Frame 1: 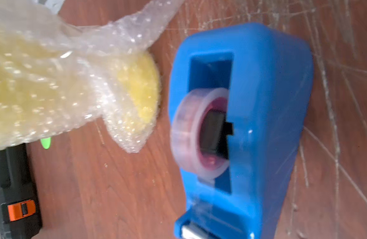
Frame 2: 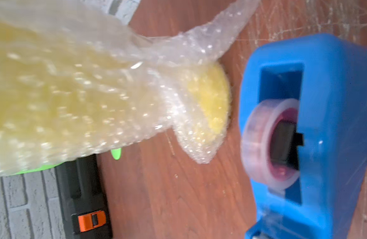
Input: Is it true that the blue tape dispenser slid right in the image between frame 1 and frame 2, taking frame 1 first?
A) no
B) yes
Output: B
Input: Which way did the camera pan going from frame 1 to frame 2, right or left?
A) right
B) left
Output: B
